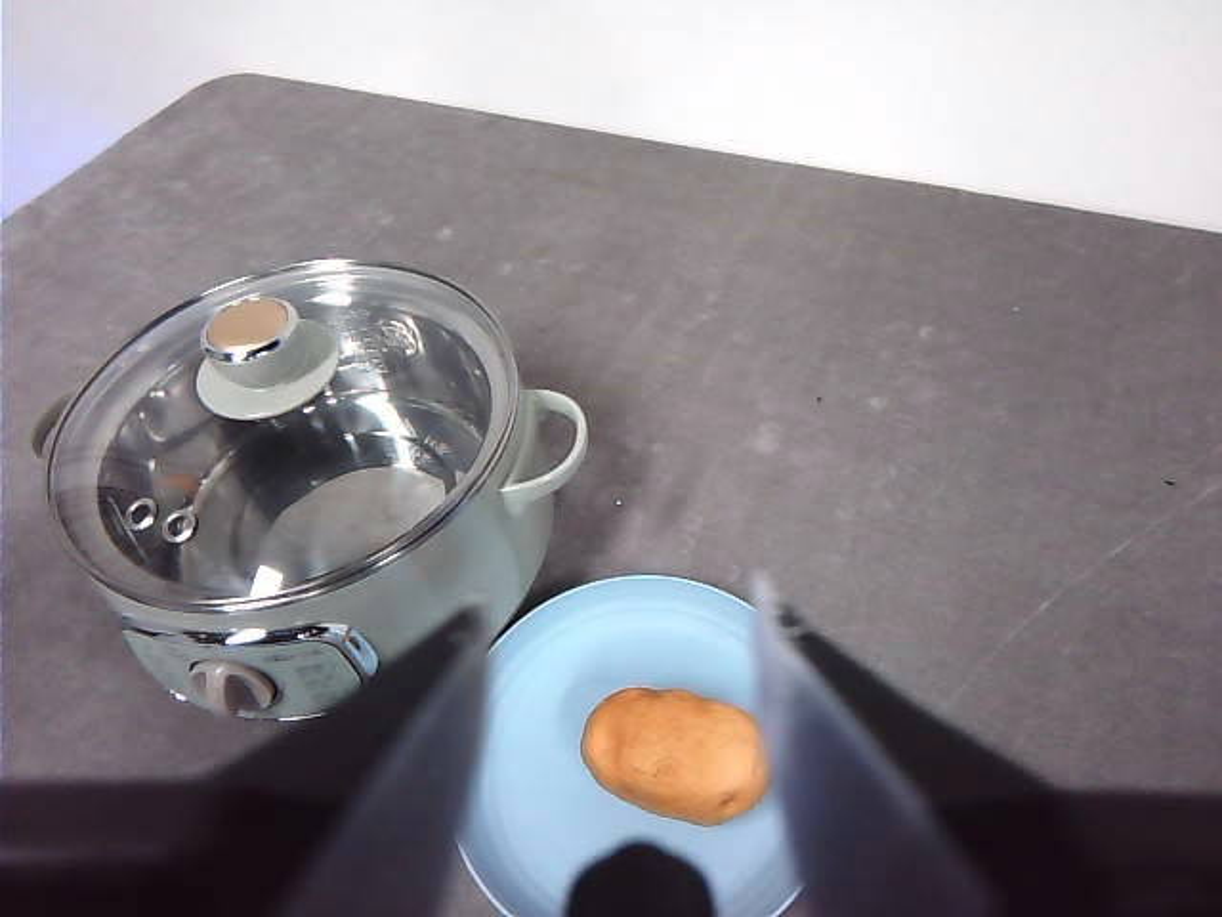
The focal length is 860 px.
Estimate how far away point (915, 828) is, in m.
0.078
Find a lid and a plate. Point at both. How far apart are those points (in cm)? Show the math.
Lid: at (243, 495), depth ≈ 53.2 cm
Plate: at (541, 822), depth ≈ 43.7 cm
Difference across the image ≈ 25.1 cm
Depth difference = 53.2 - 43.7 = 9.5 cm
Straight-line distance = sqrt(difference across the image^2 + depth difference^2) = sqrt(25.1^2 + 9.5^2) = 26.8 cm
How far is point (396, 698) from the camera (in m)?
0.095
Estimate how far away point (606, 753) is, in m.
0.414
